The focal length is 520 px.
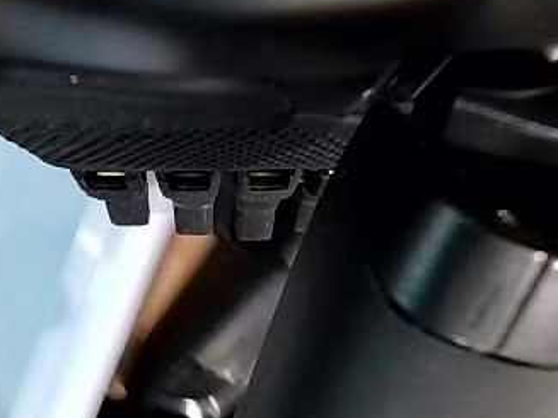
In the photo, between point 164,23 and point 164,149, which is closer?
point 164,23

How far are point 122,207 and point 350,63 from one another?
0.334 feet

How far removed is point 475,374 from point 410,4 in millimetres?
40

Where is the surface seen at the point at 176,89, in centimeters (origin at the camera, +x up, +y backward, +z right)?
(1.3, -5.8, -1.1)

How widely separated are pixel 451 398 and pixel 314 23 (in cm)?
4.5

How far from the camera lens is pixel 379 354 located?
0.203 ft

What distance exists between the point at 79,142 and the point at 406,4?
0.060 meters

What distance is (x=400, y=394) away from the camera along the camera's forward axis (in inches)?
2.46

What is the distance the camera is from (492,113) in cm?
5.9

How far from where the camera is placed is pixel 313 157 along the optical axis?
0.286 feet

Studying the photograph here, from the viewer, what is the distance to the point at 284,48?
54mm

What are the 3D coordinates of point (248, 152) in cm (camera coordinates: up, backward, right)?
(0.9, -8.5, -0.5)

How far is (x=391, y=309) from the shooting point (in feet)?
0.199

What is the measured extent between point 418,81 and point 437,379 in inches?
1.34

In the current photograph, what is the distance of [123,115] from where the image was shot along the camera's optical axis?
6.2 centimetres

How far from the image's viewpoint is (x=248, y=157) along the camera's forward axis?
0.288 feet

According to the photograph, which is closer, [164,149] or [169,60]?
[169,60]

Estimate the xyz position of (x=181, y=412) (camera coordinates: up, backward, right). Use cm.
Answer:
(-14.3, -34.5, -6.8)

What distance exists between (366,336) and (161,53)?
1.55 inches

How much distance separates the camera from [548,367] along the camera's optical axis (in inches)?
2.43
